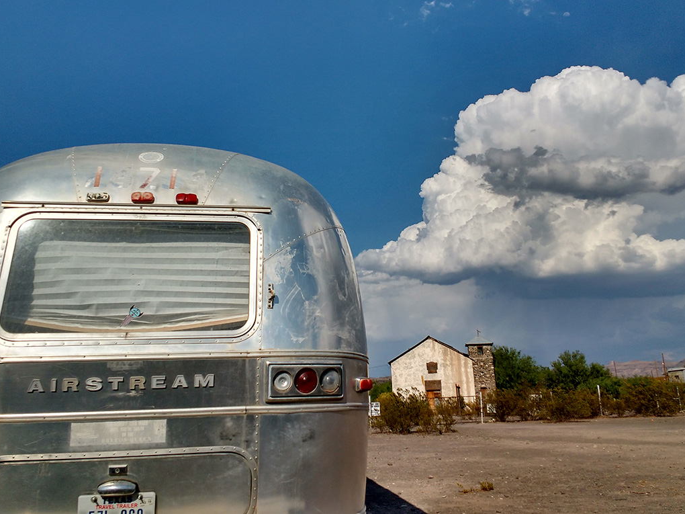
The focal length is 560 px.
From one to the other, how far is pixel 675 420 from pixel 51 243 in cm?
2287

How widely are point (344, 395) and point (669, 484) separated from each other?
6.80m

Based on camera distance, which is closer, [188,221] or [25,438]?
[25,438]

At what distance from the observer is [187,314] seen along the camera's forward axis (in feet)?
10.1

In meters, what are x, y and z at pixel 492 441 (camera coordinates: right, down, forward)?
(3.87, 4.76, 14.22)

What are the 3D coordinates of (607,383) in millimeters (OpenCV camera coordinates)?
(20728, 9881, 42872)

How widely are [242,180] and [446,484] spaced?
642 cm

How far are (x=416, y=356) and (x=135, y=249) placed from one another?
36.5 meters

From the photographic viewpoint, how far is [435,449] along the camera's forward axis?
514 inches

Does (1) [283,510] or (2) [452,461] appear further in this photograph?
(2) [452,461]

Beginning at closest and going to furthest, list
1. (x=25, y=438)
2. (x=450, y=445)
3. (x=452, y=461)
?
(x=25, y=438) → (x=452, y=461) → (x=450, y=445)

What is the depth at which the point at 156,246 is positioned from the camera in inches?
127

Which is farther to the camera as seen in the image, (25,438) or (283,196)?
(283,196)

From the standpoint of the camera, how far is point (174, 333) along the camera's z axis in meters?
2.96

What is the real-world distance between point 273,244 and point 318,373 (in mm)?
791

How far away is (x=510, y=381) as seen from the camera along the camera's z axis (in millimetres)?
52377

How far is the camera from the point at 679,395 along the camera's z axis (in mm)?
23335

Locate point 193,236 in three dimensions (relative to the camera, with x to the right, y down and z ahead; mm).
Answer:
(-866, -121, 3261)

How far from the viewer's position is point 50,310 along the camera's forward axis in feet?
9.98

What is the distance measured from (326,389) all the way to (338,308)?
0.49 m

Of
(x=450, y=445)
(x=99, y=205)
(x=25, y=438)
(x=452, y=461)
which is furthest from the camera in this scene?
(x=450, y=445)

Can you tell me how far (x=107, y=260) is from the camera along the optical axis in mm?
3168

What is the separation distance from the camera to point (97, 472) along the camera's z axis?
108 inches
